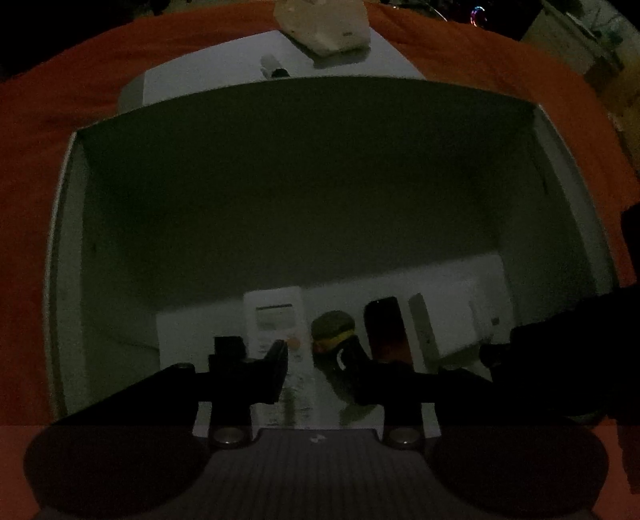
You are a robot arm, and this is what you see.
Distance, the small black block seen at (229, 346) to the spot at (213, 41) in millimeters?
447
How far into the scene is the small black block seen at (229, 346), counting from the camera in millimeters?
209
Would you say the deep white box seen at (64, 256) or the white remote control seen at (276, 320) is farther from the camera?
white remote control
